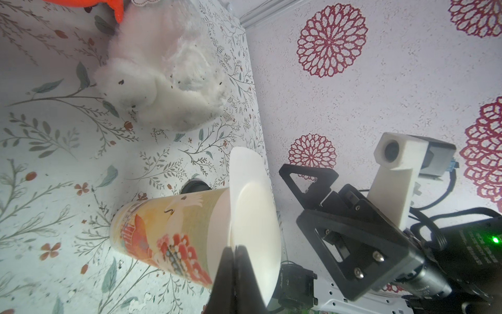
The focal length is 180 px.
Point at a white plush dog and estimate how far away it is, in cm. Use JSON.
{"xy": [155, 45], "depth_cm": 18.1}
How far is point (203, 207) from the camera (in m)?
0.134
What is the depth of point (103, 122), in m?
0.209
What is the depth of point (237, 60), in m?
0.545
